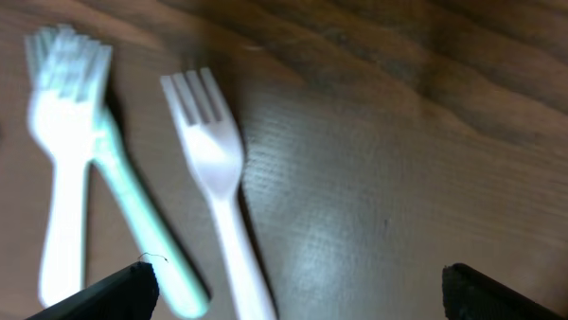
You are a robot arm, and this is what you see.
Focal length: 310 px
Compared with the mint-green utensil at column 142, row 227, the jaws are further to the right in the image.
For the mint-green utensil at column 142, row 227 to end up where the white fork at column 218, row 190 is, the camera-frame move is 4.2 cm right, 2.0 cm up and 1.2 cm back.
